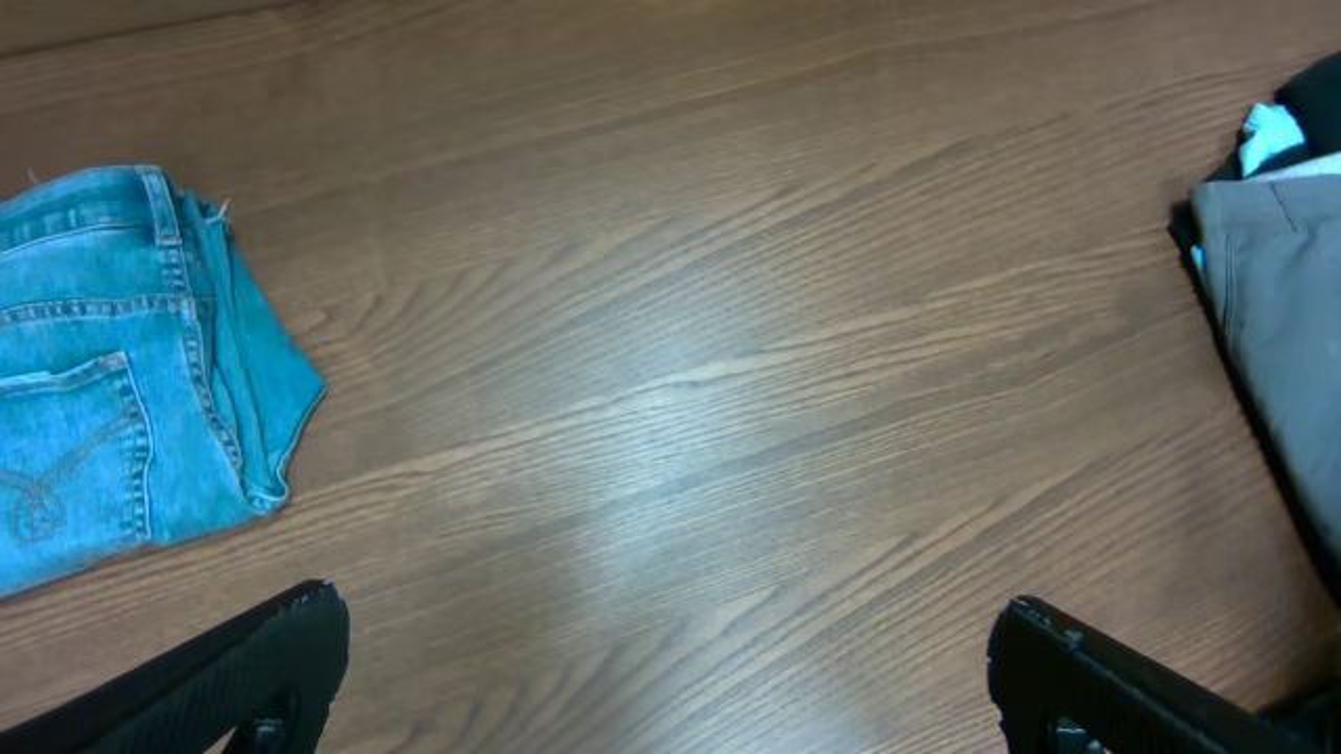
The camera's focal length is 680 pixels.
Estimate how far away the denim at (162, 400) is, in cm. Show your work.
Physical span ≈ 22.8 cm
Edges: (162, 172), (162, 543)
Span in the image = 543 - 172 = 371 px
Depth = focal length × physical span / span in the image = 680 × 22.8 / 371 = 41.8 cm
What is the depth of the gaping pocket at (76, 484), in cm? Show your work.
Physical span ≈ 12.0 cm
Edges: (76, 367), (76, 570)
Span in the image = 570 - 367 = 203 px
Depth = focal length × physical span / span in the image = 680 × 12.0 / 203 = 40.2 cm
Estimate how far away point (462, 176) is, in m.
0.514
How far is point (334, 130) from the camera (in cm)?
51.0
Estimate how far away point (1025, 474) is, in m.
0.514
